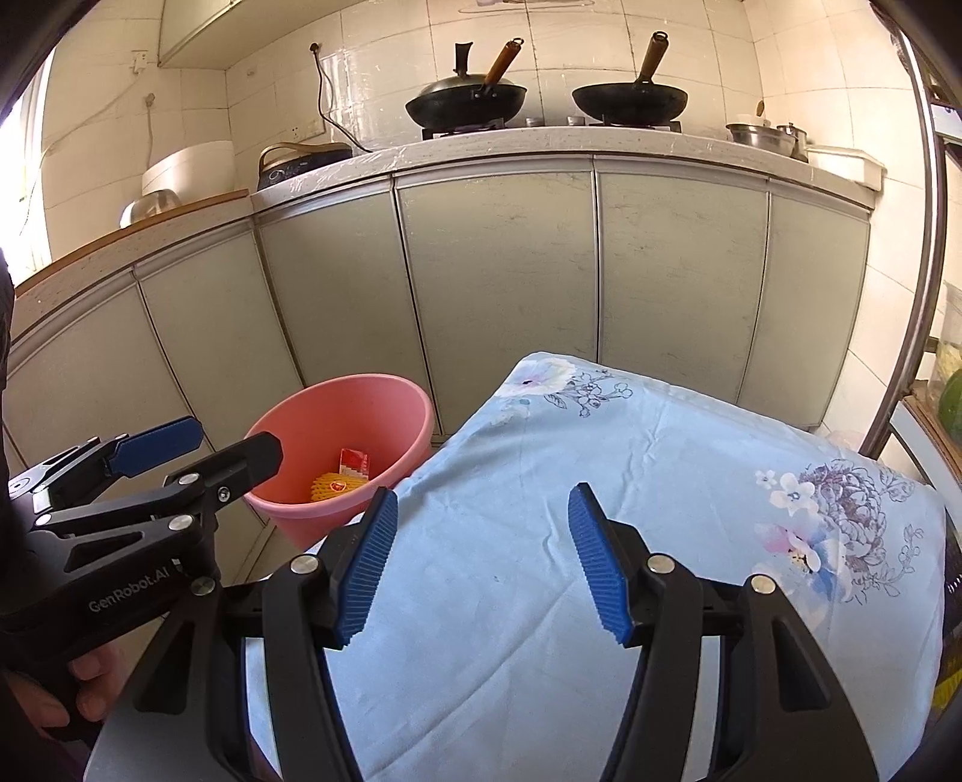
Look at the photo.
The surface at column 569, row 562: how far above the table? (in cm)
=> Its height is 0.0 centimetres.
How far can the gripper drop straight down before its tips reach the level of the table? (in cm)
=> The tips are 12.1 centimetres up.
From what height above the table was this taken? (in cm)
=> It's 22.5 centimetres up.
